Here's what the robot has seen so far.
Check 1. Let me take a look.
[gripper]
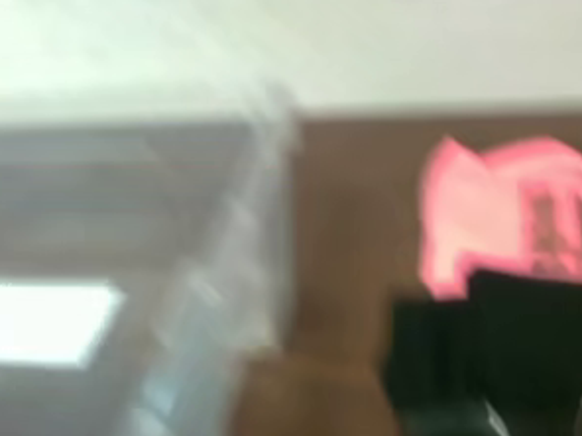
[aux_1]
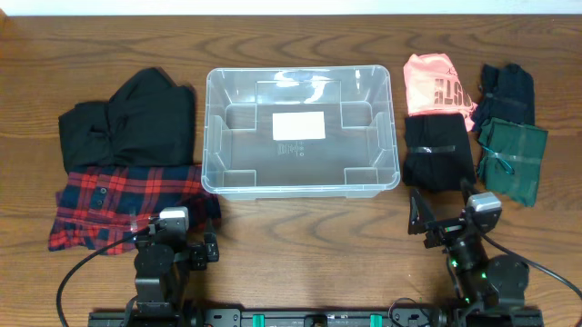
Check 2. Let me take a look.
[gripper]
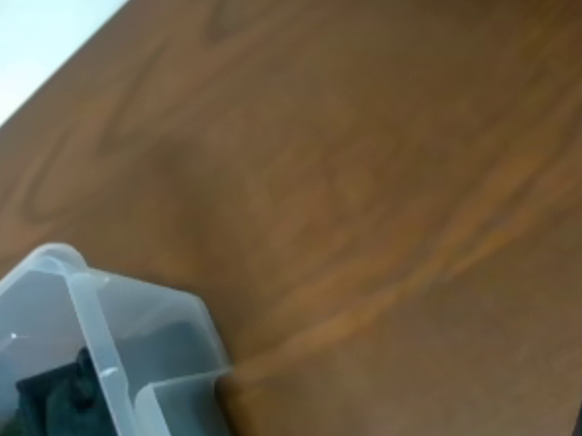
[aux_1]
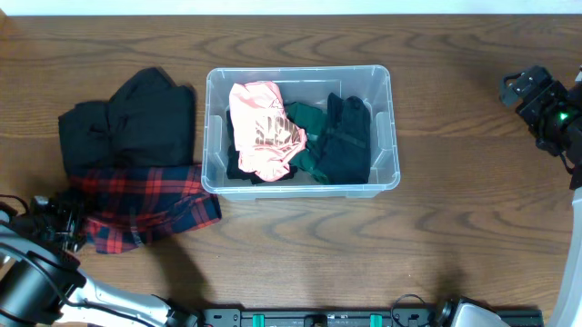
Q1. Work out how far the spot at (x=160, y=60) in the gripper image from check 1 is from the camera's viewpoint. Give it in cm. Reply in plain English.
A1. It's 65.6 centimetres away.

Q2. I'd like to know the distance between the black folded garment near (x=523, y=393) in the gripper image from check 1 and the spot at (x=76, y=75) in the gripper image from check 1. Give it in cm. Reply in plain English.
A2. About 57.8 centimetres, straight-line.

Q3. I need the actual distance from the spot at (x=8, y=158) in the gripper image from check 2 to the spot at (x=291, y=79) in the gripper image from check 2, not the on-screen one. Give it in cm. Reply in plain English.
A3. About 31.2 centimetres, straight-line.

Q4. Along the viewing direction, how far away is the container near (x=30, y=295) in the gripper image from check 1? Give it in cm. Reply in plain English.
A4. About 44.9 centimetres.

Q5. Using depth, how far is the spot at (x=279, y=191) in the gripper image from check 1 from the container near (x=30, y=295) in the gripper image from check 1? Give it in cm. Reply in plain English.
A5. Around 21.1 centimetres, point to point.

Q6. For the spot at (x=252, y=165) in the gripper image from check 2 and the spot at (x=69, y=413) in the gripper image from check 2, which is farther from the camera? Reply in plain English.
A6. The spot at (x=252, y=165) in the gripper image from check 2 lies farther out.

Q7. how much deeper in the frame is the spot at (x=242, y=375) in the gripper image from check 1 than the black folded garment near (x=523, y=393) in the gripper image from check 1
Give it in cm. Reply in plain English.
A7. About 9.2 centimetres.

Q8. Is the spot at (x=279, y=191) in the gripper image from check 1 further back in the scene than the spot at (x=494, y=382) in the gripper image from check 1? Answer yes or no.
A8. Yes.

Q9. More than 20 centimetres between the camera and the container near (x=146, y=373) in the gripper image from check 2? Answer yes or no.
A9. Yes.

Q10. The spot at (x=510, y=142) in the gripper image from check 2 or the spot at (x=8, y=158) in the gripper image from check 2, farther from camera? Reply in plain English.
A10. Probably the spot at (x=8, y=158) in the gripper image from check 2.

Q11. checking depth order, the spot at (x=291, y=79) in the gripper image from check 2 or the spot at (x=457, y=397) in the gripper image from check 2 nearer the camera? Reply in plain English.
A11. Should be the spot at (x=457, y=397) in the gripper image from check 2.

